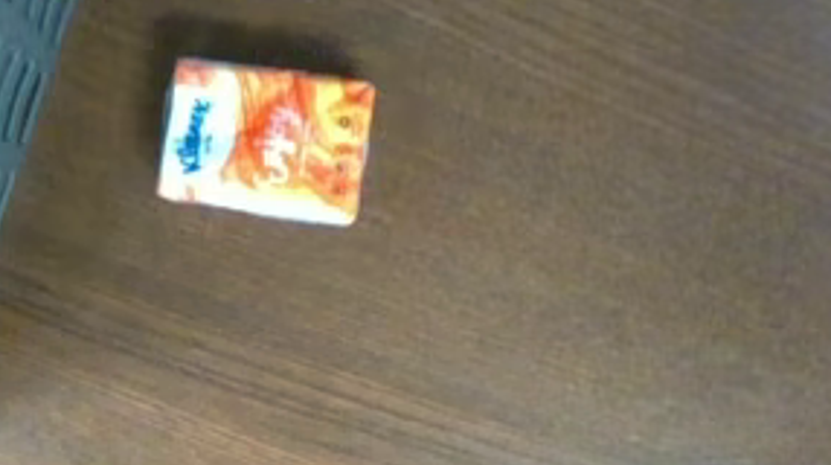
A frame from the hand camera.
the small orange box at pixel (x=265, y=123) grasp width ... 7.2 centimeters
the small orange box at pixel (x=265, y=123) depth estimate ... 34.8 centimeters
